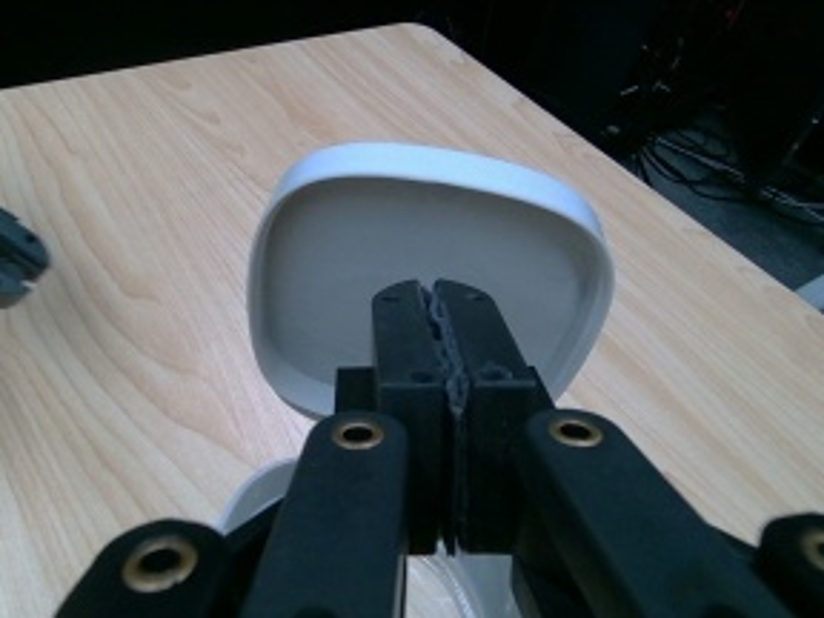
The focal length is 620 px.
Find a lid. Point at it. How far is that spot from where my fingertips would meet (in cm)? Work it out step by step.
Where the fingertips would meet: pixel (423, 324), depth: about 11.2 cm
Lid: pixel (390, 213), depth: about 10.5 cm
Ahead = object depth - fingertip depth = 10.5 - 11.2 = -0.7 cm
Right of the fingertips: about -0.6 cm
Down from the fingertips: about -1.9 cm
Straight-line distance = sqrt(ahead^2 + right^2 + down^2) = sqrt((-0.7)^2 + (-0.6)^2 + (-1.9)^2) = 2.1 cm
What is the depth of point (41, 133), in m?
0.389
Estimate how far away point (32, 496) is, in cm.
23.9
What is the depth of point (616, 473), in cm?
6.3
